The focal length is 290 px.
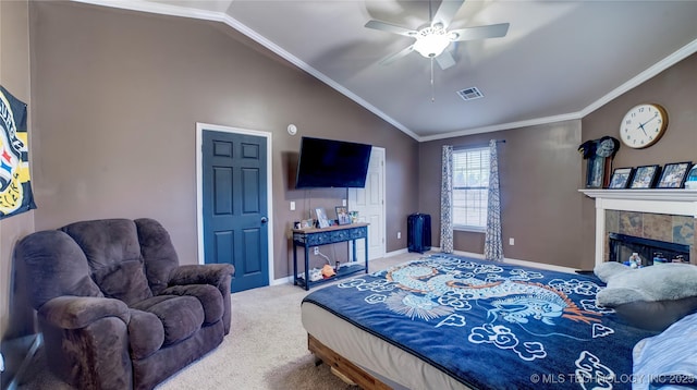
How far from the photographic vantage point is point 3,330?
1.92m

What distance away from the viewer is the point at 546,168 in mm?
4766

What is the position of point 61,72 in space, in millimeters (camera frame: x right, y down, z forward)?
(-2647, -1130, 2666)

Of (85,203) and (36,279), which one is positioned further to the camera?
(85,203)

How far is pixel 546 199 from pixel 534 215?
12.3 inches

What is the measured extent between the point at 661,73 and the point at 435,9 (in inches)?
111

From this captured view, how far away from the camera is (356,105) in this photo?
5086 mm

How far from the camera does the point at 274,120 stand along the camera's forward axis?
4.09 metres

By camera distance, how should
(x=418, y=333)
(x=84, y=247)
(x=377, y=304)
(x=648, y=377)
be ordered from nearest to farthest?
(x=648, y=377) < (x=418, y=333) < (x=377, y=304) < (x=84, y=247)

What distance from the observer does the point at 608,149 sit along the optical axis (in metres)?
3.91

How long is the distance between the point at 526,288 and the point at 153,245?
323cm

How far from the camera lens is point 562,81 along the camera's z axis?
373 centimetres

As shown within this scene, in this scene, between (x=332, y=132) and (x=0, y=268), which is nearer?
(x=0, y=268)

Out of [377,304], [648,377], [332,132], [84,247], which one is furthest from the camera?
[332,132]

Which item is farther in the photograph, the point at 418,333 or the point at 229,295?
the point at 229,295

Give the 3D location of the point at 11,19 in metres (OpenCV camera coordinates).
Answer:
(-2.51, -1.31, 2.15)

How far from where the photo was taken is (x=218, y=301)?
240 centimetres

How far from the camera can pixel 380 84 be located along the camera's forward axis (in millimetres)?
4492

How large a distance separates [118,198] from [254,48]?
246cm

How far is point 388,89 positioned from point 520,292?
3.54 meters

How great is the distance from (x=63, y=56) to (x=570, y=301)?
461 cm

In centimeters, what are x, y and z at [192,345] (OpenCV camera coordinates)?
(-119, 115, 221)

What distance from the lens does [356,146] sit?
14.8 ft
